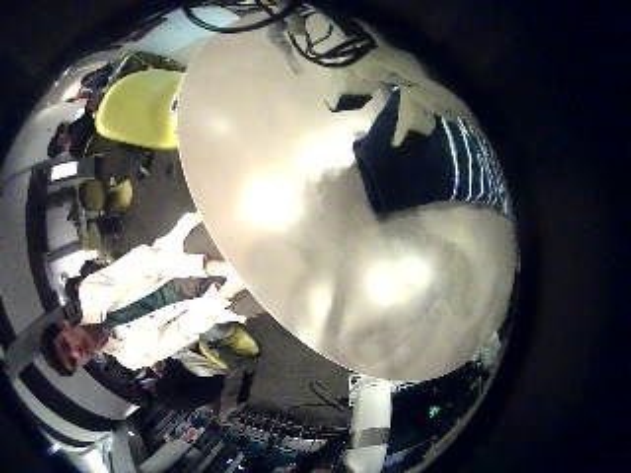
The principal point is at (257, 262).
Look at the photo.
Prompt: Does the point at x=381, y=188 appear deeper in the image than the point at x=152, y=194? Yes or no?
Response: no

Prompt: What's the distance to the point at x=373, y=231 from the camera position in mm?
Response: 113 millimeters

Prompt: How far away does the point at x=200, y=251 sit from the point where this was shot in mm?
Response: 496 millimeters

